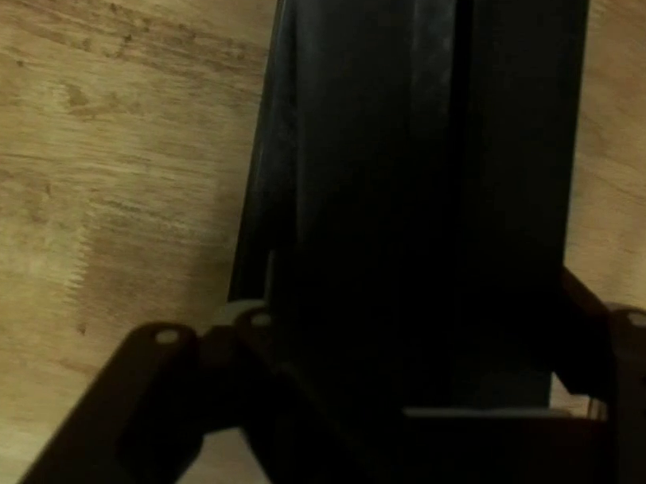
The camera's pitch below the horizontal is 73°.
